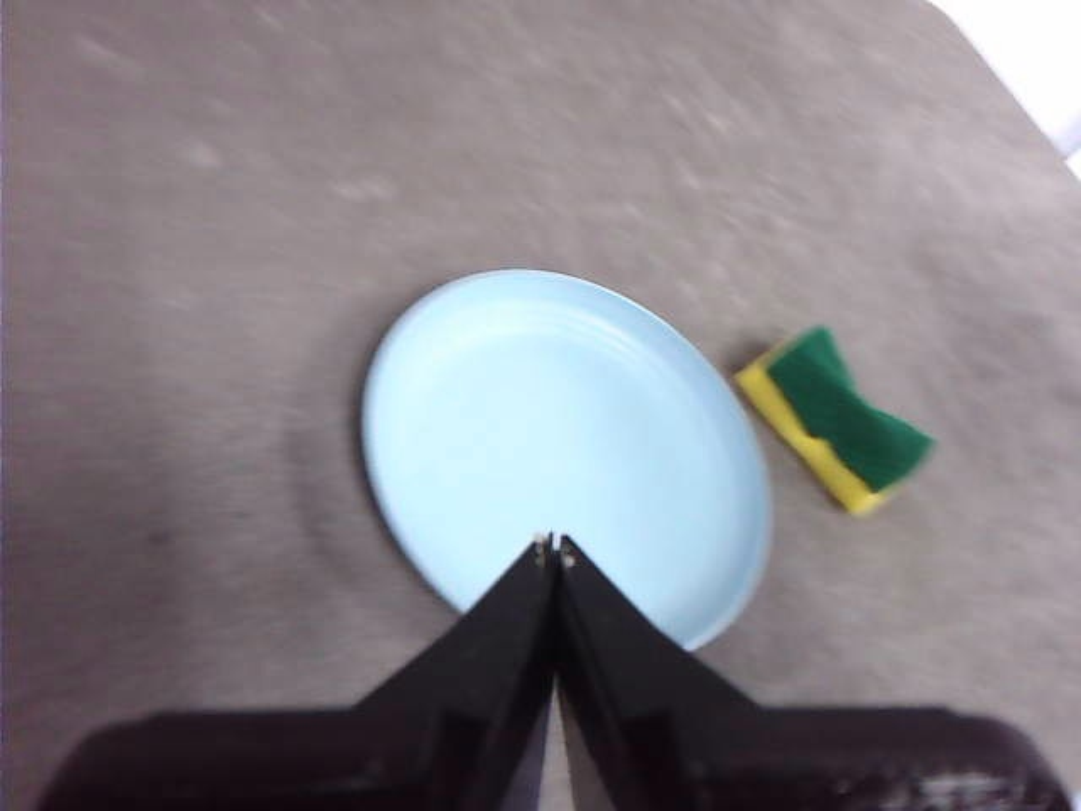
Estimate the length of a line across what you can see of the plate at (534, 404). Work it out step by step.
Real size ≈ 20.0 cm
Opposite edges: (362, 417), (766, 484)
Size in pixels = √((766 - 362)² + (484 - 417)²) = 410 px
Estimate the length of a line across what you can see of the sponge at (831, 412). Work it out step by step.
Real size ≈ 10.2 cm
Opposite edges: (772, 350), (898, 484)
Size in pixels = √((898 - 772)² + (484 - 350)²) = 184 px
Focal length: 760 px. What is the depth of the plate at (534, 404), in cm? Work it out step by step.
Distance from the camera = focal length · real size / size in pixels = 760 · 20.0 / 410 = 37.1 cm
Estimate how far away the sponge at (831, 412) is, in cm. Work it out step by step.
Distance from the camera = focal length · real size / size in pixels = 760 · 10.2 / 184 = 42.1 cm
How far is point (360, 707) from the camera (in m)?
0.078
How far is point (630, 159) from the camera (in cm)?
53.3
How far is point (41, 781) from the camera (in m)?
0.229
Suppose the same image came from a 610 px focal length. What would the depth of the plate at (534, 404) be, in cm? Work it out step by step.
Distance from the camera = focal length · real size / size in pixels = 610 · 20.0 / 410 = 29.8 cm
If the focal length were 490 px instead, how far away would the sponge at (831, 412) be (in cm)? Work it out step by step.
Distance from the camera = focal length · real size / size in pixels = 490 · 10.2 / 184 = 27.2 cm
